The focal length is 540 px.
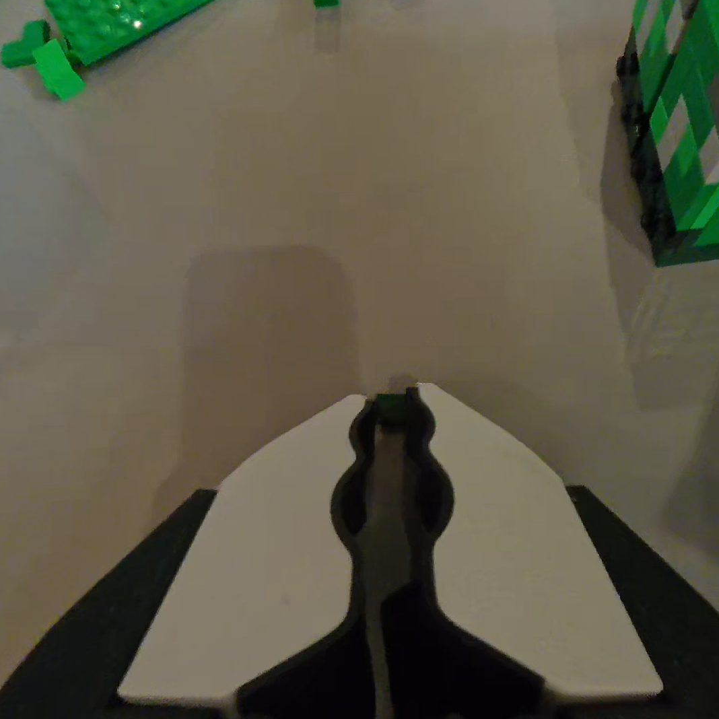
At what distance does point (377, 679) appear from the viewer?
0.396 feet

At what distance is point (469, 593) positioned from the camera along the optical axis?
0.071 m

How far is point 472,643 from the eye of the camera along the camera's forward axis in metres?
0.063

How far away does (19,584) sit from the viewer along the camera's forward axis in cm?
14.9

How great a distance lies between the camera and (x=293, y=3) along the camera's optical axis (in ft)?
0.686

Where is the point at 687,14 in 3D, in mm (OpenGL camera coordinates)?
(70, 70, -121)

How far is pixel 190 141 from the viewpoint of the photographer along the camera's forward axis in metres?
0.196

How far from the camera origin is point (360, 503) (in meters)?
0.102

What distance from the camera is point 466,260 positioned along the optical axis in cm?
15.8

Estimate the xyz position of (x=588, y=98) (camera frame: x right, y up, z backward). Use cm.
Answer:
(6.9, 7.4, -16.9)

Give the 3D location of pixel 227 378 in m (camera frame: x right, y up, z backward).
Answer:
(-0.037, -0.008, -0.160)

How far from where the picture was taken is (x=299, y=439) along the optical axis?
0.108 metres
